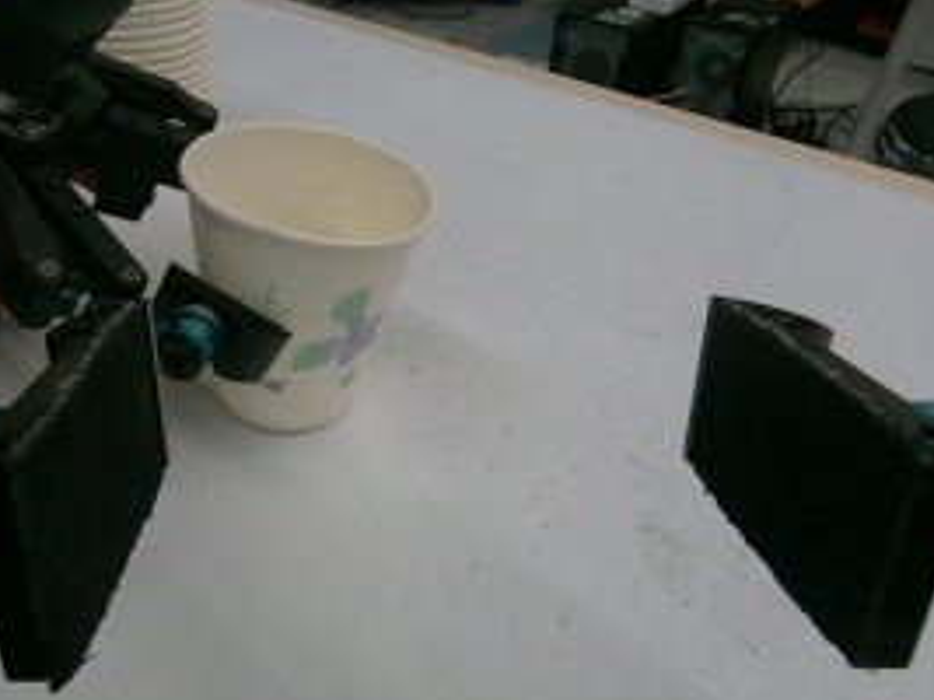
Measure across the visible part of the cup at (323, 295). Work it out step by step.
Real size ≈ 9.6 cm
Endpoints: (297, 126), (342, 413)
Apparent size = sqrt((342 - 297)^2 + (413 - 126)^2) = 291 px
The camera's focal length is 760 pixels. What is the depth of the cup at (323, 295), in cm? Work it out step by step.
Distance = focal length * real size / apparent size = 760 * 9.6 / 291 = 25.1 cm
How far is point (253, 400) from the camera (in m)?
0.251
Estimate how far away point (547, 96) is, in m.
0.479
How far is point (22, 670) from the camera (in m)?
0.075
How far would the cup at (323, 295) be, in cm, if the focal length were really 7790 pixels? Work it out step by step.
Distance = focal length * real size / apparent size = 7790 * 9.6 / 291 = 257.0 cm
